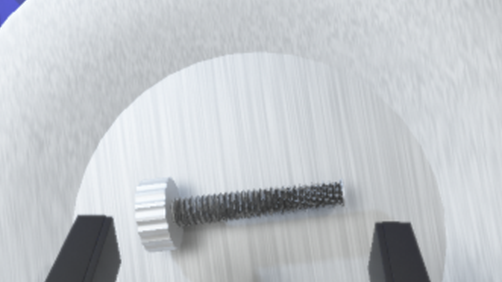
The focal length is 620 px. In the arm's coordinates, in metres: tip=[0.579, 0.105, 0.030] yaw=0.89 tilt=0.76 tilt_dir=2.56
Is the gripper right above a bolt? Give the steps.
Bolt: pixel (172, 213)
Spot straight below the gripper: (271, 239)
Error right in the image ~ -0.037 m
Error up in the image ~ 0.010 m
Image right, in the arm's axes = (cos(yaw), sin(yaw)) = (cos(0.89), sin(0.89)) = (0.629, 0.777)
Image up, in the arm's axes = (-sin(yaw), cos(yaw)) = (-0.777, 0.629)
Move = error right * image right + error up * image up = -0.037 * (0.629, 0.777) + 0.010 * (-0.777, 0.629) = (-0.031, -0.022) m
New position = tip + move = (0.579, 0.105) + (-0.031, -0.022) = (0.548, 0.083) m
Distance to move = sqrt((-0.031)**2 + (-0.022)**2) = 0.038 m
Lined up (within 0.02 m)? 0.038 >= 0.02, so no
